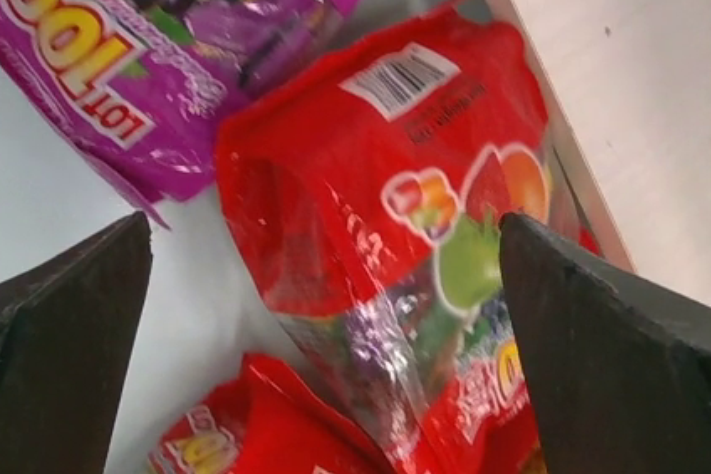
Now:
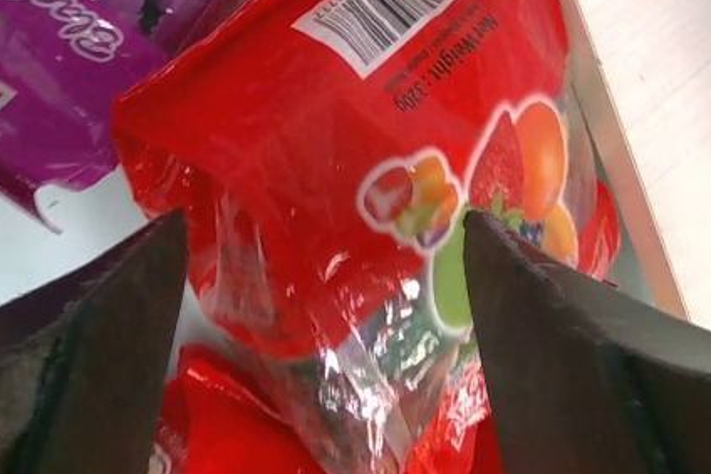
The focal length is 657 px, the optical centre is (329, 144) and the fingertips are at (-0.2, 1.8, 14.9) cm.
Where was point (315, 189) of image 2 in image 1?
[354, 188]
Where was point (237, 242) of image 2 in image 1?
[297, 229]
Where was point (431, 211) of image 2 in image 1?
[436, 213]
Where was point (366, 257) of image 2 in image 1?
[389, 239]
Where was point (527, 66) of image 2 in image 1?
[509, 122]
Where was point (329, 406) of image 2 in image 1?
[360, 354]
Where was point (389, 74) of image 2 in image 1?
[406, 119]
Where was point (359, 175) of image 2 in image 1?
[384, 181]
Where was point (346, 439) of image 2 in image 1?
[373, 386]
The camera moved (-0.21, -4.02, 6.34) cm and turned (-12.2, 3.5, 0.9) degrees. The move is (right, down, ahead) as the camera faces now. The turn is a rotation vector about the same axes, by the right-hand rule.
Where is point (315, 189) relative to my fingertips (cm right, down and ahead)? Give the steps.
Match in image 1: (354, 188)
Lens distortion: small
With the camera's turn undone = (354, 188) rotated by (12.2, -3.5, -0.9) degrees = (313, 47)
Disparity in y = 47 - 189 = -142 px
Pixels from centre = 47 - 144 = -97 px
Depth = (focal length × move down - pixels from centre × move ahead) / disparity = (657 × (-4.02) - (-97) × 6.34) / (-142) = (-2641.14 - (-614.98)) / (-142) = -2026.16 / (-142) = 14.3 cm
Right of the camera = (x - centre x) × depth / focal length = (315 - 329) × 14.3 / 657 = -0.3 cm
Down from the camera = (y - centre y) × depth / focal length = (189 - 144) × 14.3 / 657 = 1.0 cm
From the fingertips = (right, down, depth) - fingertips = (-0.3, 1.0, 14.3) - (-0.2, 1.8, 14.9) = (-0.1, -0.8, -0.6) cm
Between the fingers? maybe
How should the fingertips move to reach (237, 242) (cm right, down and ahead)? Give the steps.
Match in image 1: (297, 229)
Lens distortion: small
With the camera's turn undone = (297, 229) rotated by (12.2, -3.5, -0.9) degrees = (257, 89)
Disparity in y = 89 - 242 = -153 px
Pixels from centre = 89 - 144 = -55 px
Depth = (focal length × move down - pixels from centre × move ahead) / disparity = (657 × (-4.02) - (-55) × 6.34) / (-153) = (-2641.14 - (-348.7)) / (-153) = -2292.44 / (-153) = 15.0 cm
Right of the camera = (x - centre x) × depth / focal length = (237 - 329) × 15.0 / 657 = -2.1 cm
Down from the camera = (y - centre y) × depth / focal length = (242 - 144) × 15.0 / 657 = 2.2 cm
From the fingertips = (right, down, depth) - fingertips = (-2.1, 2.2, 15.0) - (-0.2, 1.8, 14.9) = (-1.9, 0.4, 0.1) cm
Between the fingers? yes
